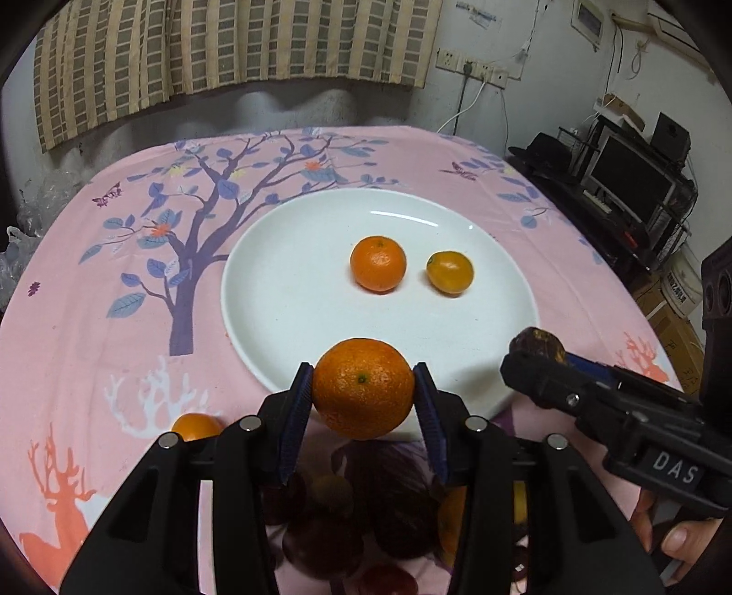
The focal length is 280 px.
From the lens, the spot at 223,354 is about 18.3 centimetres away.
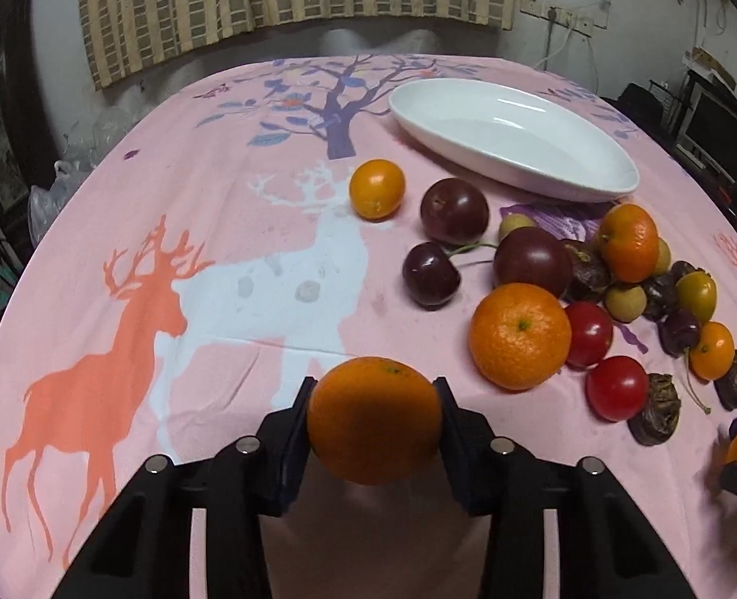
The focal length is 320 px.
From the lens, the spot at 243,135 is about 27.8 centimetres away.
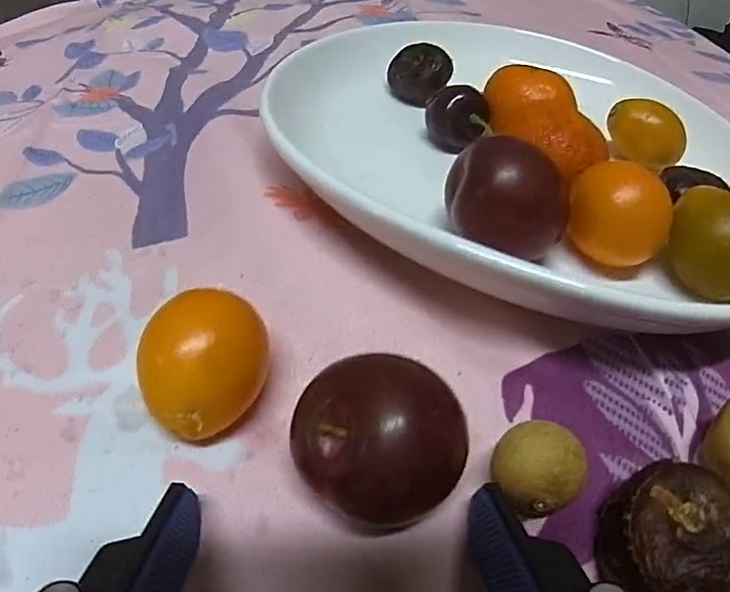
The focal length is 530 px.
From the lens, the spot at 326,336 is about 15.5 centimetres away.
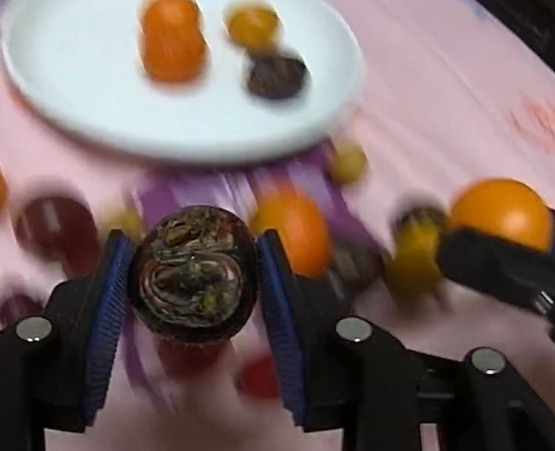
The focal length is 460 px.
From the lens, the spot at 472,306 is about 25.0 centimetres away.
